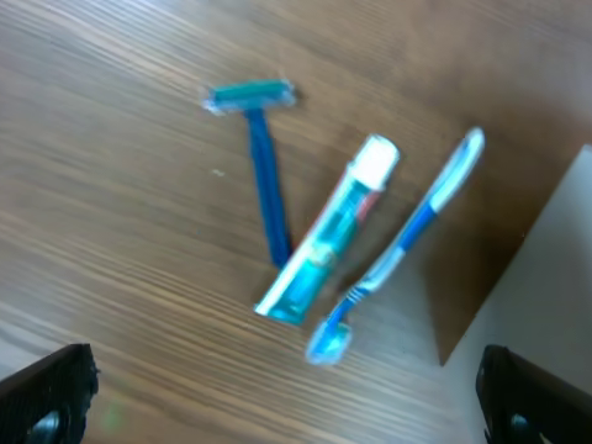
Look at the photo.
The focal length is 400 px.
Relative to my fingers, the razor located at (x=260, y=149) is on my left.
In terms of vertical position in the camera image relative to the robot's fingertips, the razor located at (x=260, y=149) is further up.
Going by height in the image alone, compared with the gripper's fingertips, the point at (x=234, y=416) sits lower.
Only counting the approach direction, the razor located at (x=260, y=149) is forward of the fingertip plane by 15 centimeters.
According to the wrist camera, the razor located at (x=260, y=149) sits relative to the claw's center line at 1 centimeter up.
